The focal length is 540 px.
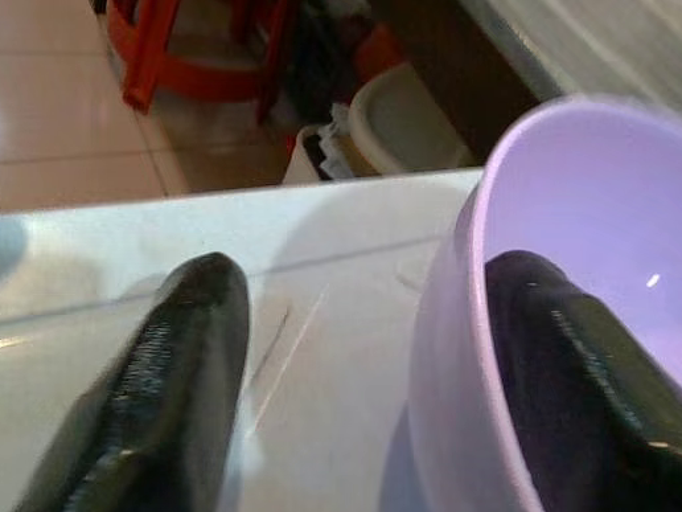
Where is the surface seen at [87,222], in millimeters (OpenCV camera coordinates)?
(-56, -7, 116)

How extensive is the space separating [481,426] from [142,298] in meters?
0.07

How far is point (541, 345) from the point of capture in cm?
7.5

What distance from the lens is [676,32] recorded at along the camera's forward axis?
442 millimetres

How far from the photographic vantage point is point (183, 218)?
126 millimetres

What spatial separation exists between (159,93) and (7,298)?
95.8cm

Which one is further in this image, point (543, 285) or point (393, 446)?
point (393, 446)

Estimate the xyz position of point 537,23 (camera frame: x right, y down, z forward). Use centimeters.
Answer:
(11.8, -14.0, 32.0)

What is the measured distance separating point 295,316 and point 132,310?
3.7 cm

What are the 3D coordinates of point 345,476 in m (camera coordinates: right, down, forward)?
(0.001, 0.044, 0.108)

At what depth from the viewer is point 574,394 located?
6.8cm

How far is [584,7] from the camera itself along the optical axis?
377mm

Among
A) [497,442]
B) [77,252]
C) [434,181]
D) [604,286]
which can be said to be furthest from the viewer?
[434,181]

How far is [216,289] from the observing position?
0.09 m

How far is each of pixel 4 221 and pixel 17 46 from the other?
3.308ft

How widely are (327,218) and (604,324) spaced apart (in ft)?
0.29

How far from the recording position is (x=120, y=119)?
2.992 feet

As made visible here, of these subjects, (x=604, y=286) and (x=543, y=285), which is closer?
(x=543, y=285)

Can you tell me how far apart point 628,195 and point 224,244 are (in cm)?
9.9

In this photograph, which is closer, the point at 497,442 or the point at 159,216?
the point at 497,442

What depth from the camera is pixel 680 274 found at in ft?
0.46

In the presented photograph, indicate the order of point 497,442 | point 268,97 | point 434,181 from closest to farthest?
1. point 497,442
2. point 434,181
3. point 268,97

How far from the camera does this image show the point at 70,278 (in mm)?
110
